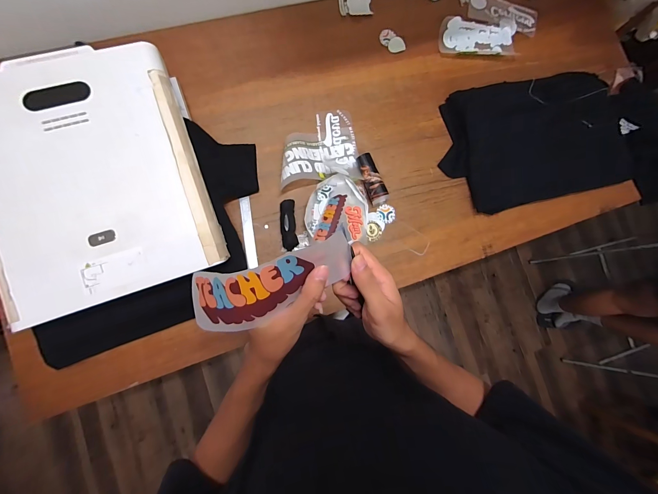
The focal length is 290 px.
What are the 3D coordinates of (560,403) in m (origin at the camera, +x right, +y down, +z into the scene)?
(1.344, 0.910, 1.657)

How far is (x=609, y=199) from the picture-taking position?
3.053ft

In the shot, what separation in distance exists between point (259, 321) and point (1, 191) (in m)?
0.62

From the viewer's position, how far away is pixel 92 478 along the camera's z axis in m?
1.28

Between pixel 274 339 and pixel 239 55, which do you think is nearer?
pixel 274 339

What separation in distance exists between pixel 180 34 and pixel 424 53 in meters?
0.72

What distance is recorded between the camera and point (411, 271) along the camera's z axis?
0.83 meters

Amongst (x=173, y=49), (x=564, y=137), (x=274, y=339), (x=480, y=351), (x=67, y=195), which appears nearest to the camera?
(x=274, y=339)

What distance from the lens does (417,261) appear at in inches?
32.51

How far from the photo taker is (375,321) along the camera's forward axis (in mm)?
288

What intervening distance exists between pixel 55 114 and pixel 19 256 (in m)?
0.29

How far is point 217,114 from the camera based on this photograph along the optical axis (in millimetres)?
784

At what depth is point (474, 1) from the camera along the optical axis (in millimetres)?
931

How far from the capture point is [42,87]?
0.57m

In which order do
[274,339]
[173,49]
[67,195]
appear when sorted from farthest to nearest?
[173,49]
[67,195]
[274,339]

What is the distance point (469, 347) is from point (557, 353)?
591 millimetres

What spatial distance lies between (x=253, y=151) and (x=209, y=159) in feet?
0.50

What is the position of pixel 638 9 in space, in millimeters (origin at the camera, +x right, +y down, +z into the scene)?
(998, -767, 922)

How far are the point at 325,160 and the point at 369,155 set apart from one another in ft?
0.40

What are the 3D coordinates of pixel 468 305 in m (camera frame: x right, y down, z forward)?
(0.812, 0.344, 1.666)

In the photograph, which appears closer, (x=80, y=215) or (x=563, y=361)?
(x=80, y=215)

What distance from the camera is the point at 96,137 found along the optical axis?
1.877ft

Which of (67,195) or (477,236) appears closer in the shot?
(67,195)
